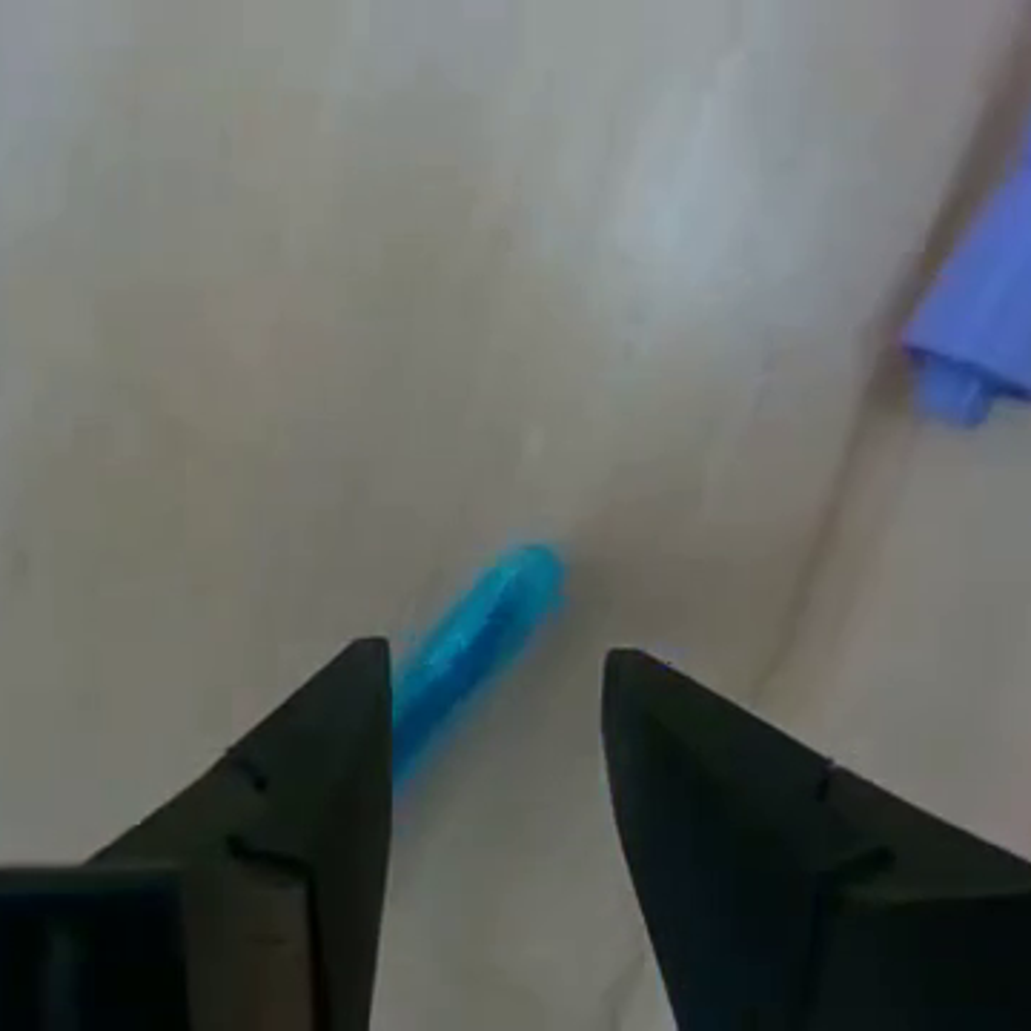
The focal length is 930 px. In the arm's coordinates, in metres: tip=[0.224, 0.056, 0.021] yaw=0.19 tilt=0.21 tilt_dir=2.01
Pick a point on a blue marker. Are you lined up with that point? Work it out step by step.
Blue marker: at (459, 657)
Going straight down, the gripper lands at: (505, 648)
Error right in the image ≈ -0.006 m
Error up in the image ≈ -0.002 m
Image right, in the arm's axes = (cos(yaw), sin(yaw)) = (cos(0.19), sin(0.19)) = (0.982, 0.189)
Image up, in the arm's axes = (-sin(yaw), cos(yaw)) = (-0.189, 0.982)
Move = error right × image right + error up × image up = -0.006 × (0.982, 0.189) + (-0.002) × (-0.189, 0.982) = (-0.006, -0.003) m
New position = tip + move = (0.224, 0.056) + (-0.006, -0.003) = (0.218, 0.053) m
Length of the move = √((-0.006)² + (-0.003)²) = 0.007 m
Lined up (within 0.02 m)? 0.007 < 0.02, so yes
